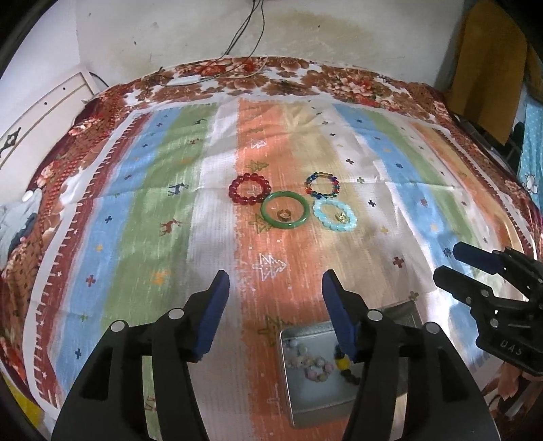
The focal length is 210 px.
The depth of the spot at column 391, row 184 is 37.2 cm.
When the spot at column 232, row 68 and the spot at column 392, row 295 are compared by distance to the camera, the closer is the spot at column 392, row 295.
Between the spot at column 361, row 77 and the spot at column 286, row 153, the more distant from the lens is the spot at column 361, row 77.
